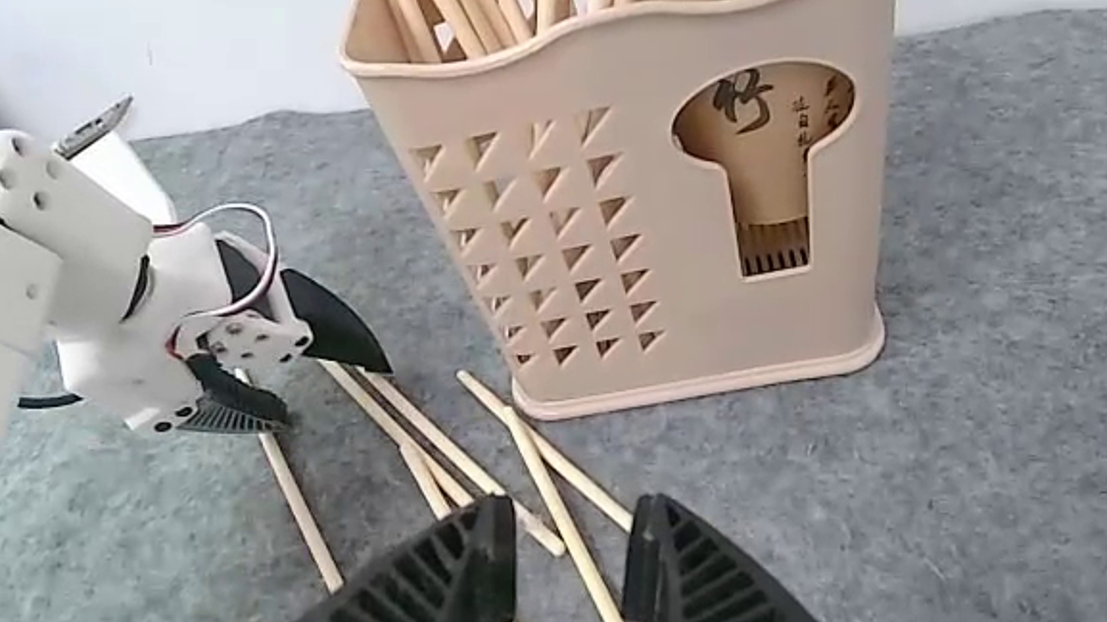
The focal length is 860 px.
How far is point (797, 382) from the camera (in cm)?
31.8
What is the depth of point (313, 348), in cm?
33.0
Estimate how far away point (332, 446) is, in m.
0.35
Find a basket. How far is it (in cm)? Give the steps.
Location: (678, 206)
Endpoints: (423, 197), (883, 150)
Size in pixels = sqrt((883 - 423)^2 + (197 - 150)^2) = 462 px
Real size ≈ 13.3 cm
Distance from the camera = focal length * real size / size in pixels = 860 * 13.3 / 462 = 24.8 cm
